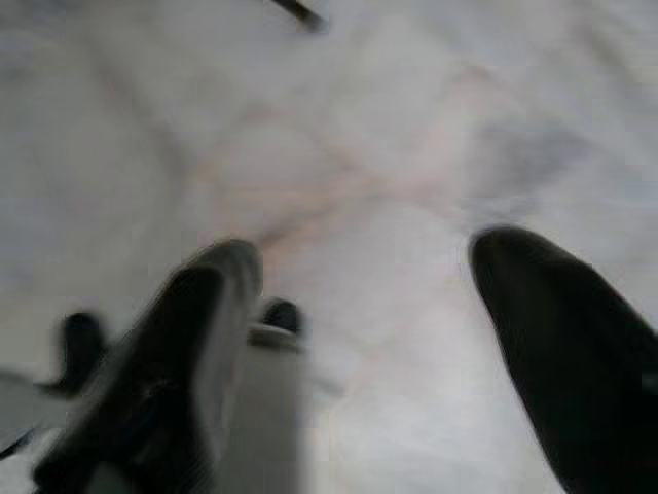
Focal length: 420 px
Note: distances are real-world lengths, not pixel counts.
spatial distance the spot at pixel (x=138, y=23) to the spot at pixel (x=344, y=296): 27.0 inches
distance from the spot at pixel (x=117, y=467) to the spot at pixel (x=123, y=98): 34.5 inches
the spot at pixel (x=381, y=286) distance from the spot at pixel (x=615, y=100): 22.4 inches
